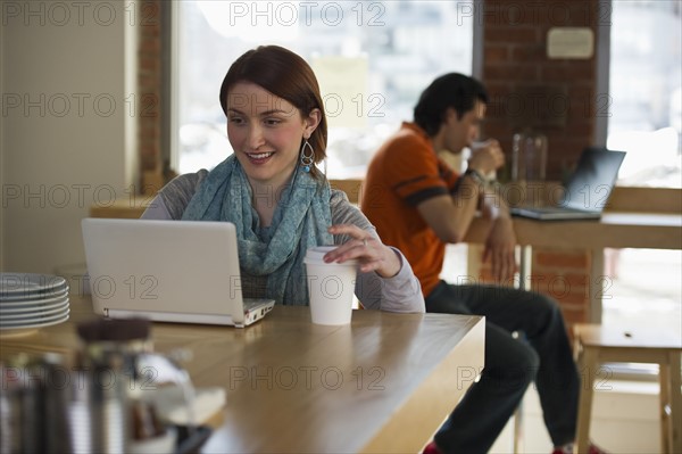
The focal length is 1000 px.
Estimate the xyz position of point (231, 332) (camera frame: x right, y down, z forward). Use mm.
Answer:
(-190, 183, 1731)

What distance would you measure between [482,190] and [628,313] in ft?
3.90

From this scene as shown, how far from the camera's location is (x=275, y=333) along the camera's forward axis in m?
1.73

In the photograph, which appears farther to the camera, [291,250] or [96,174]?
[96,174]

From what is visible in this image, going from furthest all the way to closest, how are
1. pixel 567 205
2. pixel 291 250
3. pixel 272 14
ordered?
pixel 272 14
pixel 567 205
pixel 291 250

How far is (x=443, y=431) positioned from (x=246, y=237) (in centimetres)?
110

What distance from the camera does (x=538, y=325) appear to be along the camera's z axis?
328 centimetres

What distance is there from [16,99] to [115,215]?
2.90ft

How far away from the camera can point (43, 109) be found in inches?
170

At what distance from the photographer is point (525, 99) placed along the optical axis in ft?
13.4

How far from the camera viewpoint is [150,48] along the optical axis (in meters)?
4.45

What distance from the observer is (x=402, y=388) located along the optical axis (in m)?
1.39

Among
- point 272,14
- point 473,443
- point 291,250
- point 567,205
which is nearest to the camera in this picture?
point 291,250

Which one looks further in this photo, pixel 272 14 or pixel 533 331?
pixel 272 14

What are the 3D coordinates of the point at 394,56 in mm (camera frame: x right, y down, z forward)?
(234, -738, 4336)

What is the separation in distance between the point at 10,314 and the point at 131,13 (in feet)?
9.46

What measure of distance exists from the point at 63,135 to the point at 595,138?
2245 mm

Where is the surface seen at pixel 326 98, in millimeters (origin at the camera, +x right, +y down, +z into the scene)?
(-61, -555, 4328)

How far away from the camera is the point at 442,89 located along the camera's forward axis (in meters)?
3.36

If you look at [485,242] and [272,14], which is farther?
[272,14]

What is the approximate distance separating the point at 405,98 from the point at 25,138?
1642mm

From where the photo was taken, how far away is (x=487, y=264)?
4.12 meters

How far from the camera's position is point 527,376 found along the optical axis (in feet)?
9.64
